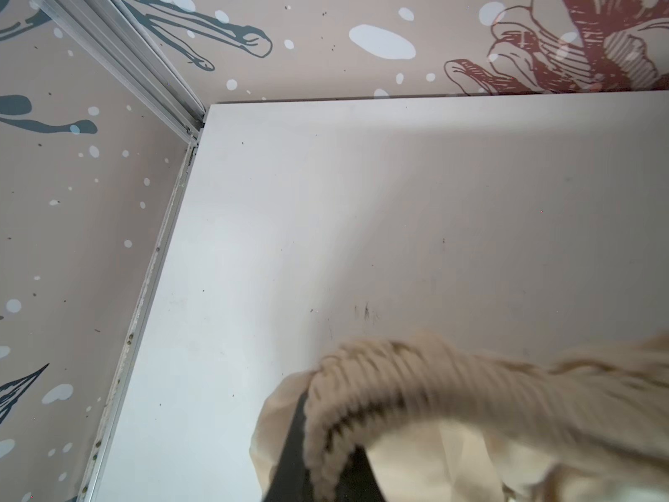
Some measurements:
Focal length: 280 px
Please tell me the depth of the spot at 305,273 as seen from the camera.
27.9 centimeters

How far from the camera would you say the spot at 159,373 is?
28.4 centimeters

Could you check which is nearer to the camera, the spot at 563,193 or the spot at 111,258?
The spot at 563,193

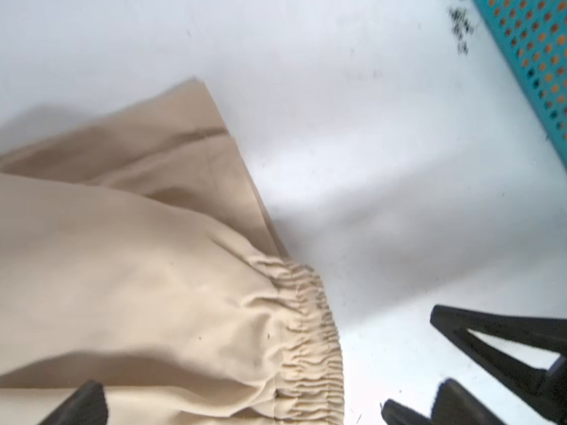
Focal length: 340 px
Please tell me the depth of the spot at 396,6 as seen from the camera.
33.0 centimeters

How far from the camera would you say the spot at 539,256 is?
32.8 centimeters

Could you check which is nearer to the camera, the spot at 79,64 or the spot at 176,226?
The spot at 176,226

